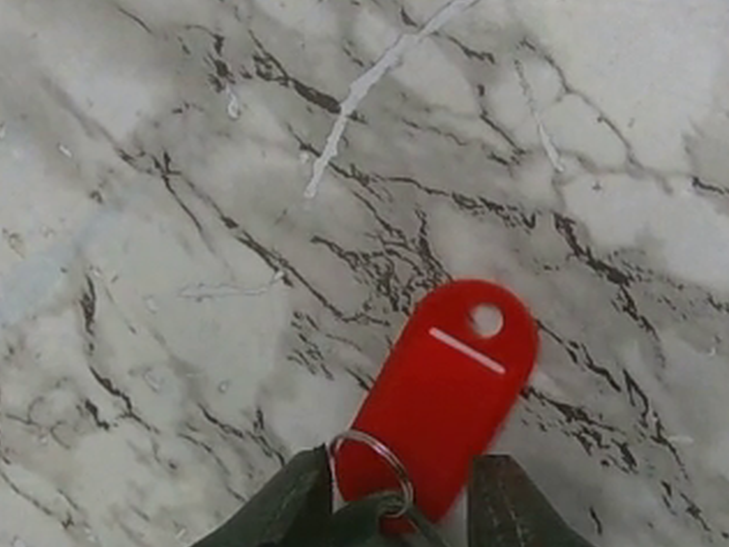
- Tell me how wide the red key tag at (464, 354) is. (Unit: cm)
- 2.2 centimetres
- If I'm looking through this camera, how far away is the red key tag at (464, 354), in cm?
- 15.2 centimetres
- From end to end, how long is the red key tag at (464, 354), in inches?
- 1.6 inches
